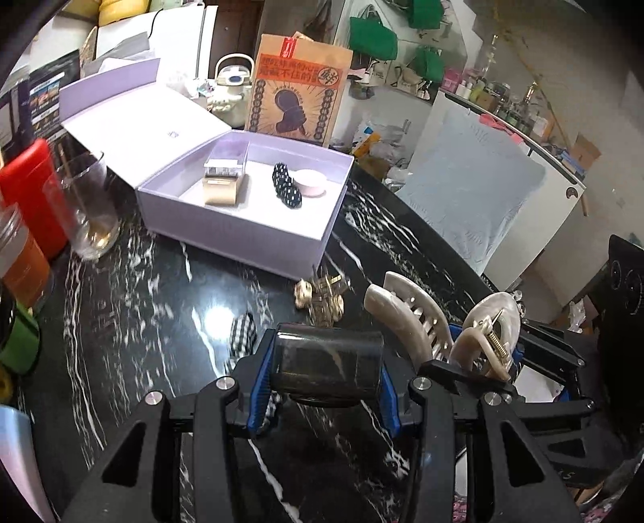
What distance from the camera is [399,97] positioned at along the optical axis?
1.844 m

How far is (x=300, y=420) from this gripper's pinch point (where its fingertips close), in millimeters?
85

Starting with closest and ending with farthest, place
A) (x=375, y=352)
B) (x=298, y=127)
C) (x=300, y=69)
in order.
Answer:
(x=375, y=352) < (x=300, y=69) < (x=298, y=127)

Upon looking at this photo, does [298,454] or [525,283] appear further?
[525,283]

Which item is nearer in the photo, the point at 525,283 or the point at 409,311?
the point at 409,311

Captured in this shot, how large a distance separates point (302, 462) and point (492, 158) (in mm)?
961

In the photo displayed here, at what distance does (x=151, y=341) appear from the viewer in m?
0.172

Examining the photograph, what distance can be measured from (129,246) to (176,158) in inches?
5.15

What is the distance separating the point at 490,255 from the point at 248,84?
2.893 ft

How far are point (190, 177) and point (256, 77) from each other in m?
0.193

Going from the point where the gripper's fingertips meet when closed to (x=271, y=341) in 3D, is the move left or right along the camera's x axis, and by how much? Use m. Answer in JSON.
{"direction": "left", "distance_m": 0.020}

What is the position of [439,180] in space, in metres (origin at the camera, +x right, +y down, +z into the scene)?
(0.427, -0.333, 0.776)

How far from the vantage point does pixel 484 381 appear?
92 mm

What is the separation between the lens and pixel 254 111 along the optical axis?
1.117 ft

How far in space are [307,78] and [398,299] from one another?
38.1 cm

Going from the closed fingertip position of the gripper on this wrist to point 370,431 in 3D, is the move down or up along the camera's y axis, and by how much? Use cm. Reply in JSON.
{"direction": "down", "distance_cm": 9.2}

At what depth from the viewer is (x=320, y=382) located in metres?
0.088

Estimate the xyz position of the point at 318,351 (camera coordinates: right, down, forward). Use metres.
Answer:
(-0.001, 0.030, 0.092)

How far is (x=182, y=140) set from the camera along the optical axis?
279 millimetres

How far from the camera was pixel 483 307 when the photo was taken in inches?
4.16

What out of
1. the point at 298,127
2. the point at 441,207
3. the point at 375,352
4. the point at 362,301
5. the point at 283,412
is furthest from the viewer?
the point at 441,207

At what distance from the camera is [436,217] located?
79.4cm

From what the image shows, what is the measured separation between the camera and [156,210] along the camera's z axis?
0.227 m

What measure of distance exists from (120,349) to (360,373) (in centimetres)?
20.6

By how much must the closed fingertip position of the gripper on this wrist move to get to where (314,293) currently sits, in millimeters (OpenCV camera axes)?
(-5, -16, 85)

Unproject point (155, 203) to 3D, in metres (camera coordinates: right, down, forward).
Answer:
(-0.182, -0.076, 0.220)

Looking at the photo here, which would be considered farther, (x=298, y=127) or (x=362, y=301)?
(x=298, y=127)
